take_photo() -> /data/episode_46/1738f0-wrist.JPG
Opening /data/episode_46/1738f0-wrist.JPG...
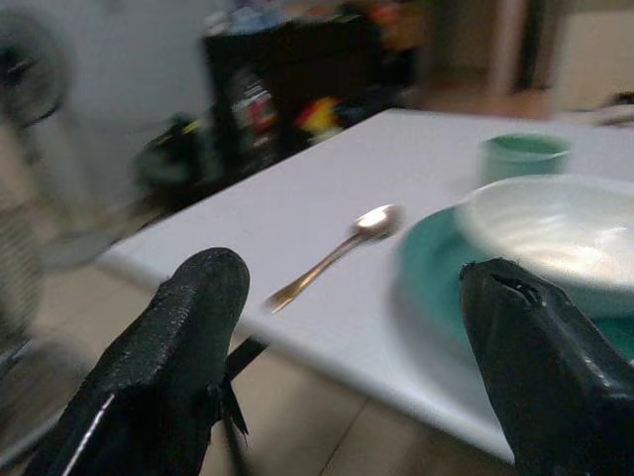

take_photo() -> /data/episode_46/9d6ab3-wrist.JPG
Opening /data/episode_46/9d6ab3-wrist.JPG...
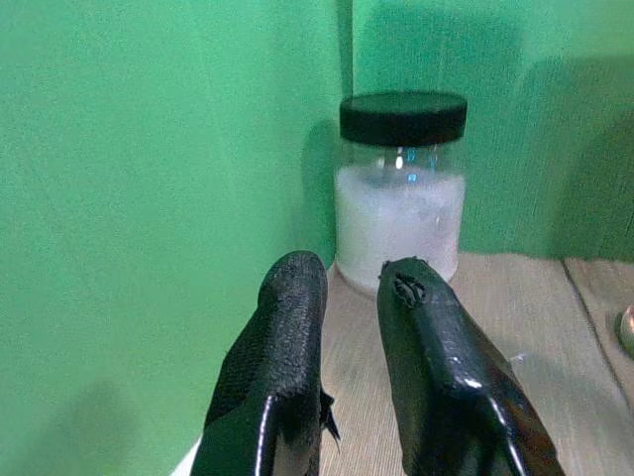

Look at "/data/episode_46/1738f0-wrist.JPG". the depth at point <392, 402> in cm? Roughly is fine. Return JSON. {"value_cm": 26}
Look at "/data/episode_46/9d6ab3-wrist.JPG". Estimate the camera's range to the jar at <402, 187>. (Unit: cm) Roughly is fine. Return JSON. {"value_cm": 30}
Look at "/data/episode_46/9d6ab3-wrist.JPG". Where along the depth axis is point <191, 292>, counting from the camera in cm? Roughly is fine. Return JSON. {"value_cm": 22}
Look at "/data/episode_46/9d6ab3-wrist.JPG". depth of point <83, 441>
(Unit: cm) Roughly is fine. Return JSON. {"value_cm": 17}
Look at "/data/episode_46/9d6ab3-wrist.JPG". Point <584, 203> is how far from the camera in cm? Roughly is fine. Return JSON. {"value_cm": 36}
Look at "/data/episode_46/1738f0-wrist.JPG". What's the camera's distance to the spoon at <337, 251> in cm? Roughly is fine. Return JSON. {"value_cm": 40}
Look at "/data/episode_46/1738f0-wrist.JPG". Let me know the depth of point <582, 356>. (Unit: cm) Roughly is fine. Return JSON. {"value_cm": 6}
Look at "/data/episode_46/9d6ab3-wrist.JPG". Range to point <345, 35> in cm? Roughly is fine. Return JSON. {"value_cm": 36}
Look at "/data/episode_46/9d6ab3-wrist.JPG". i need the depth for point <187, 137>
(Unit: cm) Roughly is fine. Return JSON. {"value_cm": 21}
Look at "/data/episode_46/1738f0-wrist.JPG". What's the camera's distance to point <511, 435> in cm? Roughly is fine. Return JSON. {"value_cm": 8}
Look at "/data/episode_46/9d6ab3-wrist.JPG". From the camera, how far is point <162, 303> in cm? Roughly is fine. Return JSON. {"value_cm": 20}
